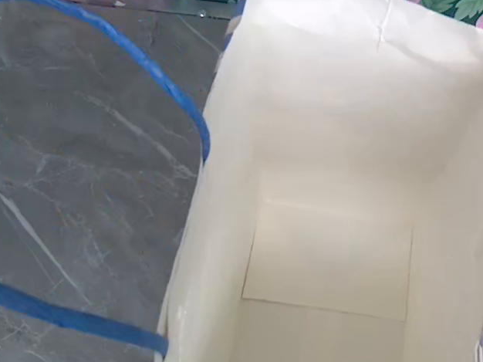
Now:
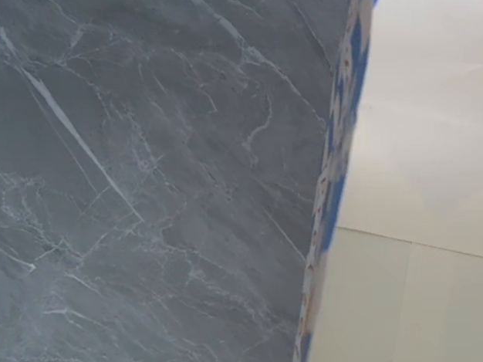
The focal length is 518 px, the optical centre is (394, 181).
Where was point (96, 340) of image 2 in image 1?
out of view
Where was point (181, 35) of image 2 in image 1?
[125, 159]
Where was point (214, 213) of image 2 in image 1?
[148, 294]
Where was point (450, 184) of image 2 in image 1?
[337, 260]
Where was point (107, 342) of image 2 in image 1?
out of view
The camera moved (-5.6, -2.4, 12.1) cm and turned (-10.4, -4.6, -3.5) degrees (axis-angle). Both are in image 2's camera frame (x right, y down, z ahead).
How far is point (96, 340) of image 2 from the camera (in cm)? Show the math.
Match in image 1: out of view, so can't triangulate
Estimated depth ≈ 32.5 cm
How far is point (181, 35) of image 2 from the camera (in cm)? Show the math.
Match in image 1: (125, 159)
Lens distortion: small, but non-square pixels can throw off triangulation
Estimated depth ≈ 38.4 cm
